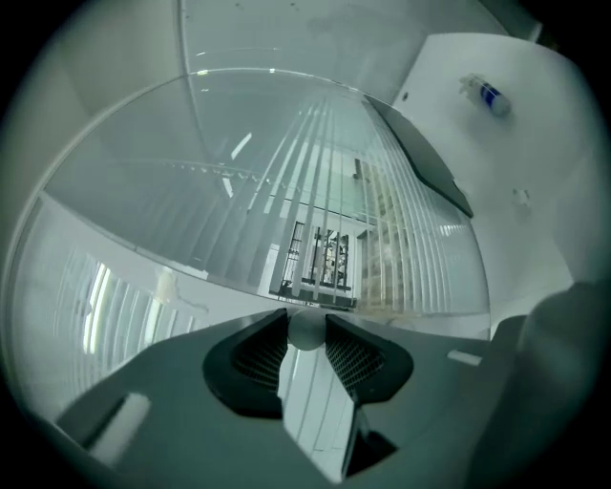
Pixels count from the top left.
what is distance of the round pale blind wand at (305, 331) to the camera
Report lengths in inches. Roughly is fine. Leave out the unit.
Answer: 4
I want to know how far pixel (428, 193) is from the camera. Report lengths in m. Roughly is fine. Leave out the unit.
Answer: 0.24
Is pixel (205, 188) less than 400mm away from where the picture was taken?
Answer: yes
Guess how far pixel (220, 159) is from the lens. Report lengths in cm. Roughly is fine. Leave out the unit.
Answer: 20
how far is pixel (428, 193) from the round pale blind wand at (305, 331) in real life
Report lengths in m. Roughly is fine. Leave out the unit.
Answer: 0.33
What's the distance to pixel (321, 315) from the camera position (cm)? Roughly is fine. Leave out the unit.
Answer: 10
